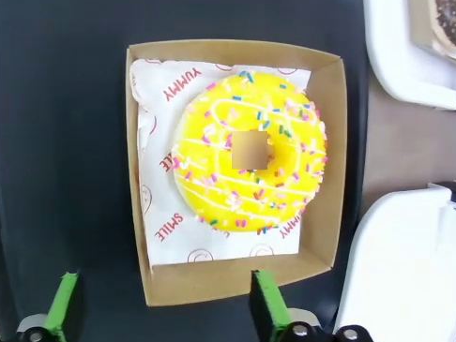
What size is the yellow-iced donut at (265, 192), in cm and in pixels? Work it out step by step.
Physical size: about 8.9 cm
Opposite edges: (248, 71), (248, 231)
Size in the image = 231 - 71 = 160 px
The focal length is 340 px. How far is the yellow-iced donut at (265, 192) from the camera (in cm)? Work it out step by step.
Depth = focal length * physical size / size in the image = 340 * 8.9 / 160 = 18.9 cm
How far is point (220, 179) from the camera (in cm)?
17.5
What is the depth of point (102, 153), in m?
0.20
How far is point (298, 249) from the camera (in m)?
0.24
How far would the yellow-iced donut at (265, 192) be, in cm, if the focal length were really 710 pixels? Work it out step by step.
Depth = focal length * physical size / size in the image = 710 * 8.9 / 160 = 39.5 cm
